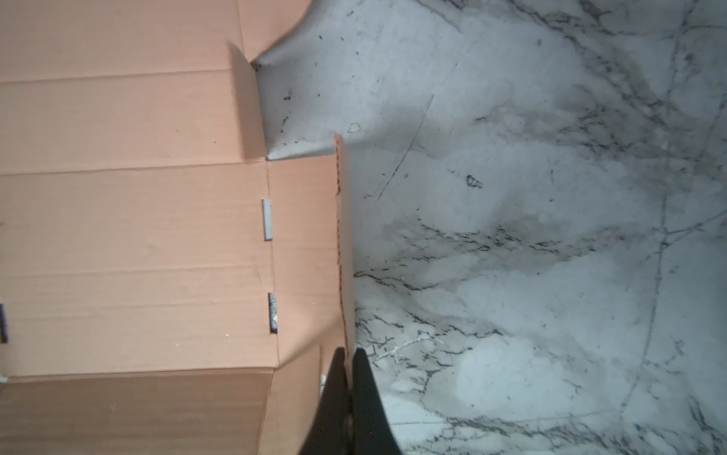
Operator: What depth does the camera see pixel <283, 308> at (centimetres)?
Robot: Looks like 12.9cm.
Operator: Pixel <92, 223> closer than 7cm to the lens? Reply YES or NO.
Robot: NO
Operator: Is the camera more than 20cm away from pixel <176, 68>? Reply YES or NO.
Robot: NO
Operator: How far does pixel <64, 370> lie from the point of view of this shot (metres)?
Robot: Depth: 0.132m.
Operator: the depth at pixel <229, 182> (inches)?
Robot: It's roughly 4.9in from the lens.
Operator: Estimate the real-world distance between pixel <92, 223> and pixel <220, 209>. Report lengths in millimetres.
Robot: I get 63mm.
